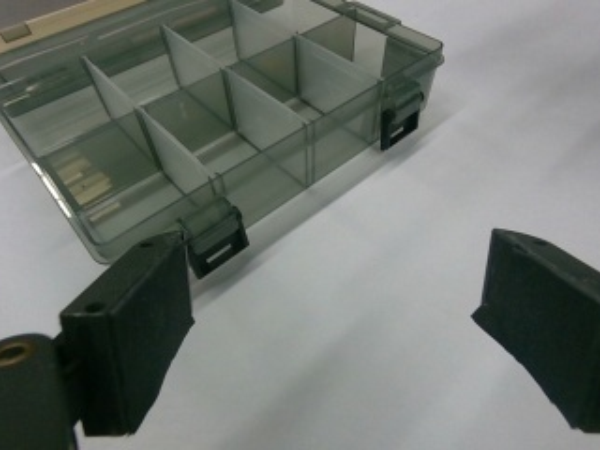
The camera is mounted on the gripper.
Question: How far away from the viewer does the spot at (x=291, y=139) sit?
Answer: 17.1 cm

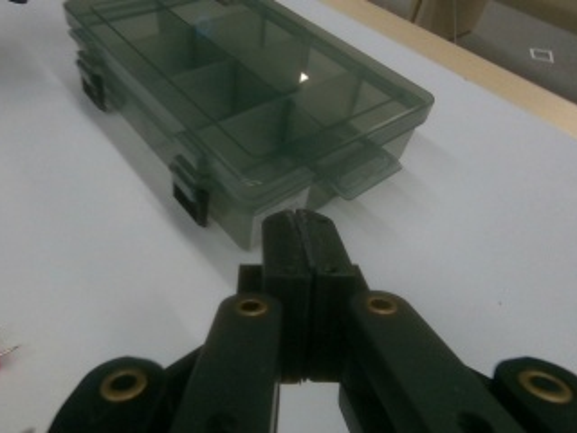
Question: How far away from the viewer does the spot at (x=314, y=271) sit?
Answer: 7.9 cm

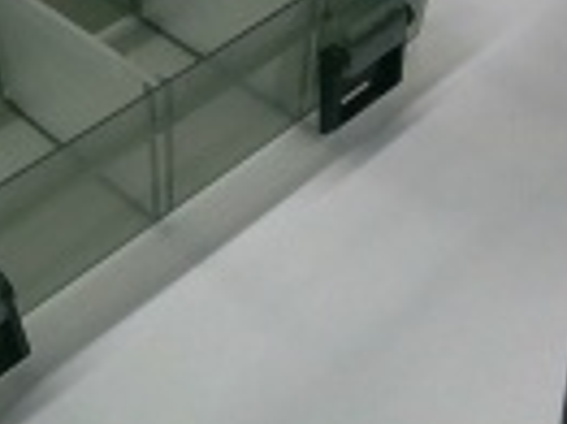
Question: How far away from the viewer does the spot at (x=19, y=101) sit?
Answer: 23.2 cm

